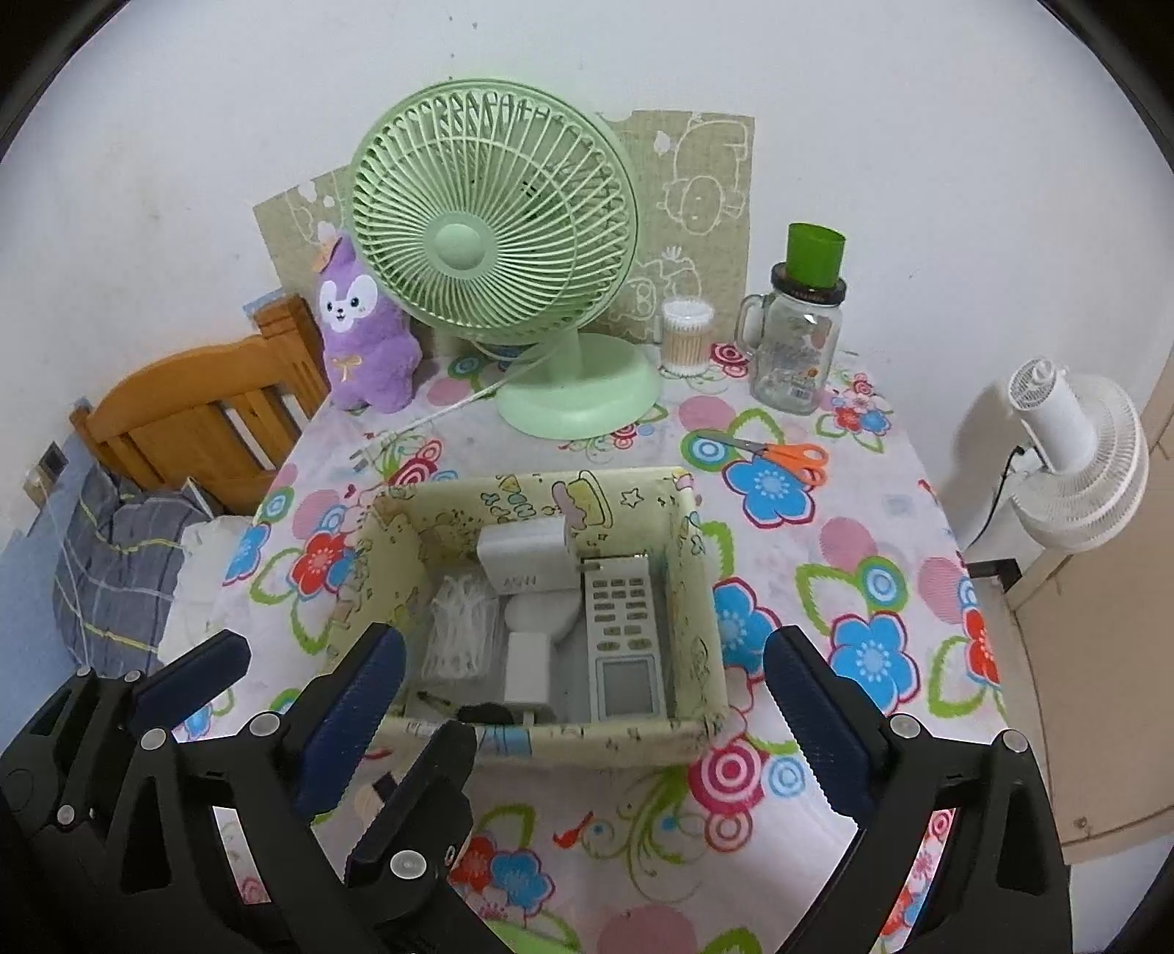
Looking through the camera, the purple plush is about 444 mm away.
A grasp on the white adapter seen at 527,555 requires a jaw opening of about 60 mm.
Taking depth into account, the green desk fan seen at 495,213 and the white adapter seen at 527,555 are 210 mm apart.
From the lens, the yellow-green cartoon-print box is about 295 mm away.
